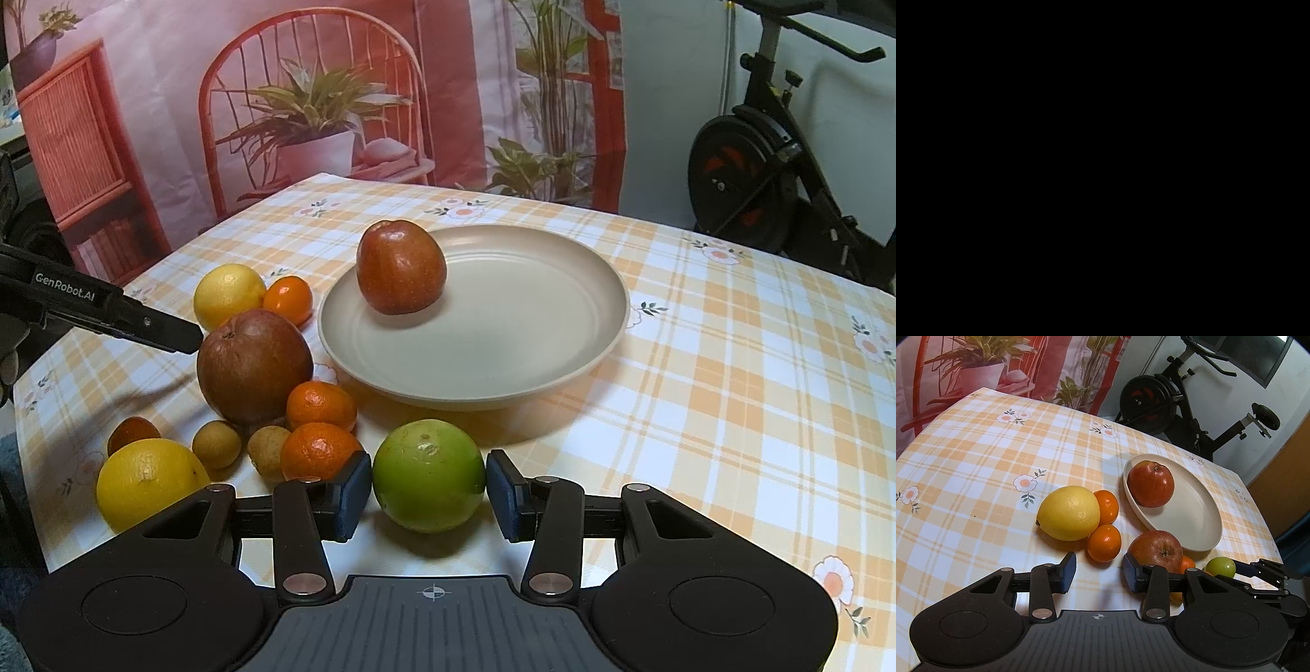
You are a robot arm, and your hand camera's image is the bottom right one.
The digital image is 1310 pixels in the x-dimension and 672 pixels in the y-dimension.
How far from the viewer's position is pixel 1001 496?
0.698ft

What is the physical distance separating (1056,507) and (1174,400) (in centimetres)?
125.8

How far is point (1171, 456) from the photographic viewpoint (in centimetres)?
42.5

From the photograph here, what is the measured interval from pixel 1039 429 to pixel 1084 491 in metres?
0.203

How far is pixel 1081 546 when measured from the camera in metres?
0.211

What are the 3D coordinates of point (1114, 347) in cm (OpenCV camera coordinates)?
(7.2, -75.8, 65.7)

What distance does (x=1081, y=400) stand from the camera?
799 millimetres

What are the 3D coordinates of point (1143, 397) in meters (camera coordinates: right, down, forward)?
(0.324, -0.828, 1.209)

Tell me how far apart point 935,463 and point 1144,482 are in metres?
0.303

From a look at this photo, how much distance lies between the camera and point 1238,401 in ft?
3.096

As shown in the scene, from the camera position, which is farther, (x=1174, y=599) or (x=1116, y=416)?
(x=1116, y=416)

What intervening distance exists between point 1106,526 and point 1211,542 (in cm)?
18.0

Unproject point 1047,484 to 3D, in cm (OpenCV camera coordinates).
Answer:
(-6.8, -3.6, 24.9)

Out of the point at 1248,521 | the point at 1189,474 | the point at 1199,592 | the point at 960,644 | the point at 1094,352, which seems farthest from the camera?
the point at 1094,352

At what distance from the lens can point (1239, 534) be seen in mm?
342

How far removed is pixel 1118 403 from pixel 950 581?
170.2 cm

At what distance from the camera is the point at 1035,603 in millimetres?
68

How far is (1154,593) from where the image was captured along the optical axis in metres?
0.074

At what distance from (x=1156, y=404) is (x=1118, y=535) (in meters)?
1.286

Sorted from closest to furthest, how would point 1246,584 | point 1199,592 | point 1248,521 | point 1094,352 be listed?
point 1199,592, point 1246,584, point 1248,521, point 1094,352

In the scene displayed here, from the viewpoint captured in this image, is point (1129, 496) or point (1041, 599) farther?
point (1129, 496)

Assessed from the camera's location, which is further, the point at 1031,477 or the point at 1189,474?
the point at 1189,474

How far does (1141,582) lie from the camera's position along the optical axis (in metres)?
0.102
